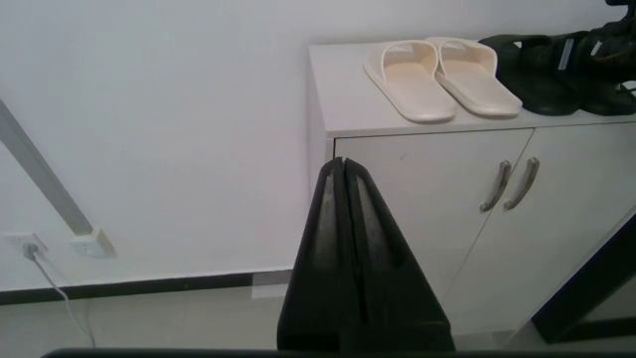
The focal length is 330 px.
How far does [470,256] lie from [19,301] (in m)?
1.197

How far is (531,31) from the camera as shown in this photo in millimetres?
598

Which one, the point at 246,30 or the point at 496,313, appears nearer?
the point at 246,30

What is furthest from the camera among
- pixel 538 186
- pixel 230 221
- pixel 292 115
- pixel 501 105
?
pixel 230 221

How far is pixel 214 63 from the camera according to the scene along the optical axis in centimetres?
55.7

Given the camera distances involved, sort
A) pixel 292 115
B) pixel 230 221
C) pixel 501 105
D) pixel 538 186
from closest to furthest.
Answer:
pixel 501 105 < pixel 538 186 < pixel 292 115 < pixel 230 221

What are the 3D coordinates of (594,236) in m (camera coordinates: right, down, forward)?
(0.476, 0.091, 0.537)

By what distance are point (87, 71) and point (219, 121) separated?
0.742ft

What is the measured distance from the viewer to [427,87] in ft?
1.296

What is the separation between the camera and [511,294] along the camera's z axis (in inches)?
25.76

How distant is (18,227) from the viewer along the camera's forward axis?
74.9cm

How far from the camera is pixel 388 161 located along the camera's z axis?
14.96 inches

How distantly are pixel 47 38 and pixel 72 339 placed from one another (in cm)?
78.8

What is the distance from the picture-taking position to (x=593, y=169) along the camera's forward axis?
0.434 meters

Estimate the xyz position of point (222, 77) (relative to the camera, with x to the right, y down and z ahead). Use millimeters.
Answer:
(-164, -187, 574)

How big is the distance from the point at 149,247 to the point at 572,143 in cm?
90.3

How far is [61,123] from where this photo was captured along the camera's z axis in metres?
0.596

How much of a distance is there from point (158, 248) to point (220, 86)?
0.498 meters

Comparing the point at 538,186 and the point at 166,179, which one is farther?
the point at 166,179

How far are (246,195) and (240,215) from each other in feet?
0.226

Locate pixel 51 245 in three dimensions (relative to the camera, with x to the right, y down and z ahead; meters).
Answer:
(-0.657, 0.157, 0.799)

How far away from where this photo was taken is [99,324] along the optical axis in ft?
2.964
